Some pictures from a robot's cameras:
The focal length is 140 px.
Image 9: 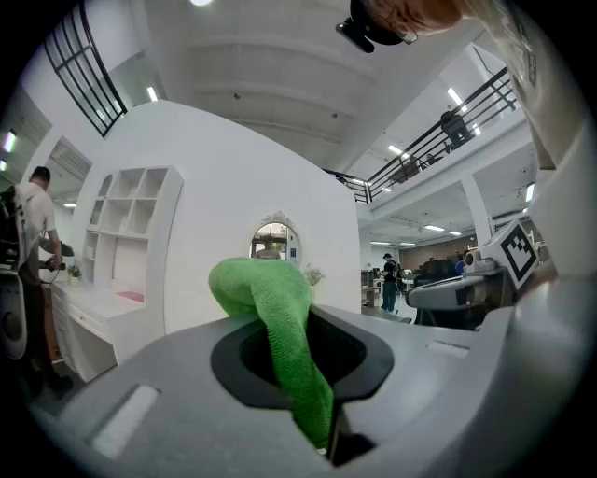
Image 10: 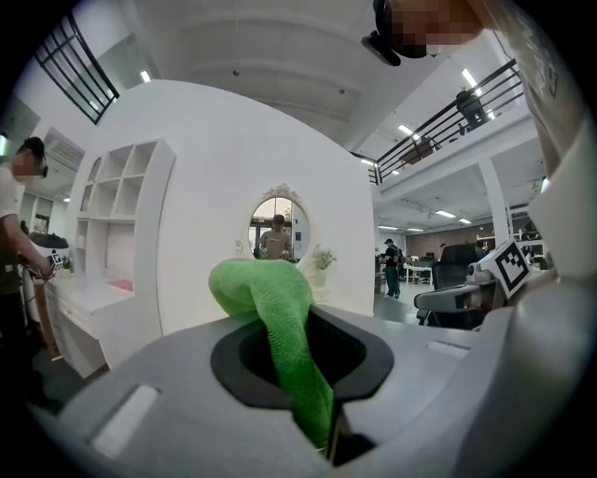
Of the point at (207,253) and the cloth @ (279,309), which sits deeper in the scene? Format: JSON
{"value": "point at (207,253)"}
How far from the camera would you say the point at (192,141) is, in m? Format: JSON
{"value_m": 0.98}
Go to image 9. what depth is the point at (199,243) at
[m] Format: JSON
{"value_m": 1.09}
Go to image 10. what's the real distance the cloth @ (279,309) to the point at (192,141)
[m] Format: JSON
{"value_m": 1.62}
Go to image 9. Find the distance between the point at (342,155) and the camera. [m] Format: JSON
{"value_m": 5.18}
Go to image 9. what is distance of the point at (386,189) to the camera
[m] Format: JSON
{"value_m": 3.48}
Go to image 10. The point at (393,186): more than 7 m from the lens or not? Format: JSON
{"value": false}
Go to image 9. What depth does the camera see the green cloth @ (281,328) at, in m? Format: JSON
{"value_m": 0.07}
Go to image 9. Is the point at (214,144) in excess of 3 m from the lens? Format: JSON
{"value": false}
